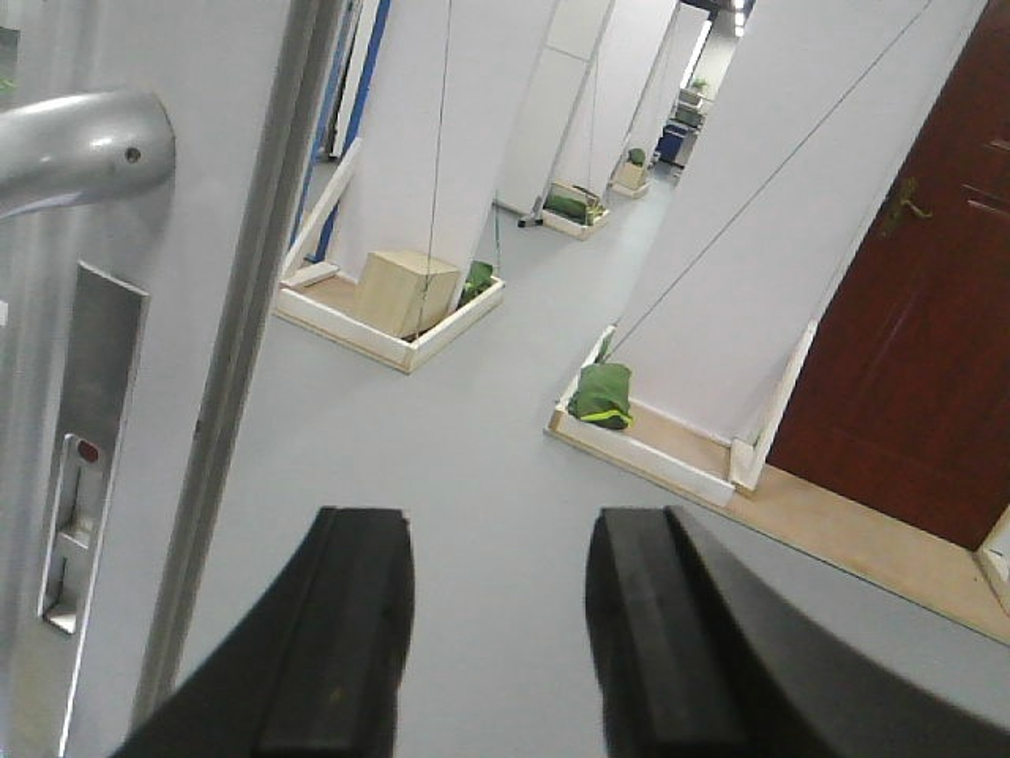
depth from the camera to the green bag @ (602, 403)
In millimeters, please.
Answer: 2475 mm
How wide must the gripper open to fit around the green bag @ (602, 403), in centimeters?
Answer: 18.5 cm
